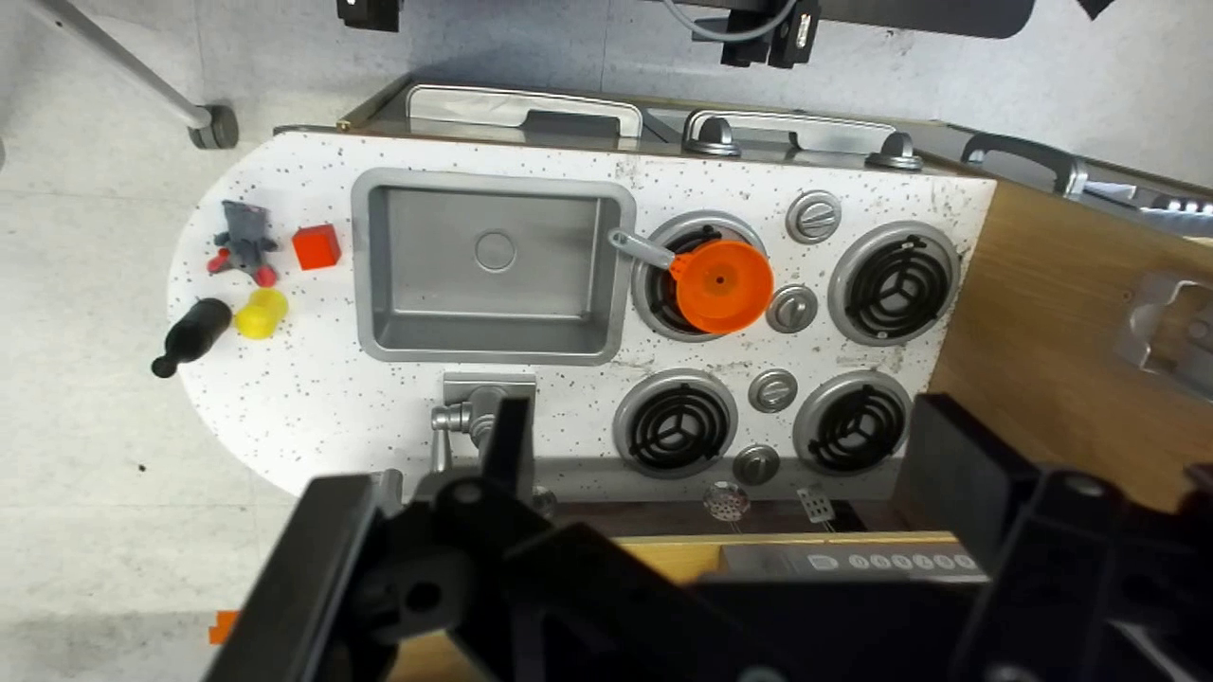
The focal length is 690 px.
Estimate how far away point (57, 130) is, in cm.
102.7
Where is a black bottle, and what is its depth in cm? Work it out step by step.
Location: (193, 335)
Endpoints: (154, 374), (225, 303)
Apparent size = √((225 − 154)² + (374 − 303)²) = 100 px
Actual size ≈ 8.8 cm
Depth = focal length × actual size / apparent size = 690 × 8.8 / 100 = 60.7 cm
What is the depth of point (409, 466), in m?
0.724
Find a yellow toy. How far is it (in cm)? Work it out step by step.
Location: (262, 314)
Endpoints: (244, 336), (280, 293)
Apparent size = √((280 − 244)² + (336 − 293)²) = 56 px
Actual size ≈ 4.8 cm
Depth = focal length × actual size / apparent size = 690 × 4.8 / 56 = 59.1 cm
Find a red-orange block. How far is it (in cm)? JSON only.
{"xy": [316, 247], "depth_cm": 58.1}
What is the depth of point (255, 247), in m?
0.579
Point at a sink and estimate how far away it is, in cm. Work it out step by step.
Location: (493, 355)
Endpoints: (356, 264), (627, 273)
Apparent size = √((627 − 356)² + (273 − 264)²) = 271 px
Actual size ≈ 24.6 cm
Depth = focal length × actual size / apparent size = 690 × 24.6 / 271 = 62.6 cm
